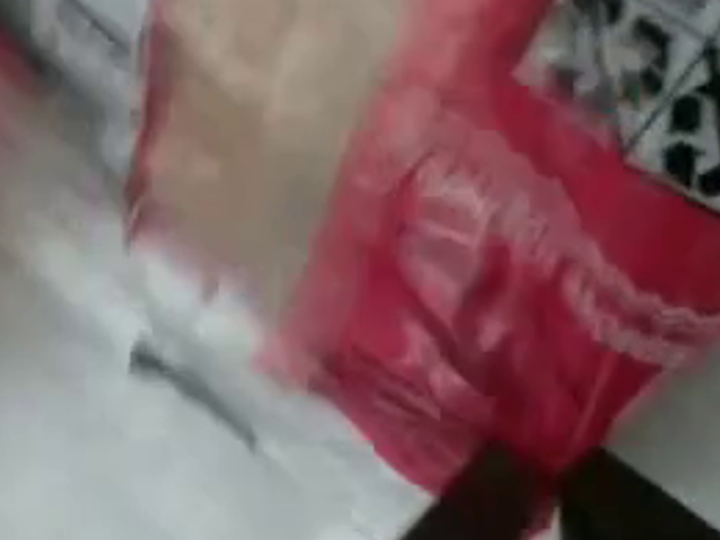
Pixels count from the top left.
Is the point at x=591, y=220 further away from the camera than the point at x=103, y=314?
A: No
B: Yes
A
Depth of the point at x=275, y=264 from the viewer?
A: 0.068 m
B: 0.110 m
B
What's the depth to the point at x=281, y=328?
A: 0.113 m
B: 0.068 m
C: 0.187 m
A
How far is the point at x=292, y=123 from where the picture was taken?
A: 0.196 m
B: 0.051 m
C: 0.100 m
C
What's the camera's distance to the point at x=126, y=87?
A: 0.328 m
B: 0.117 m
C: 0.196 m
B
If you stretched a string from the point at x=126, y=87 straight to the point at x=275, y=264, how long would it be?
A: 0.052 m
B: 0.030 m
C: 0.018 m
B
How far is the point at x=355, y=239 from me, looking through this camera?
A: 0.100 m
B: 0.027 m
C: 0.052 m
A
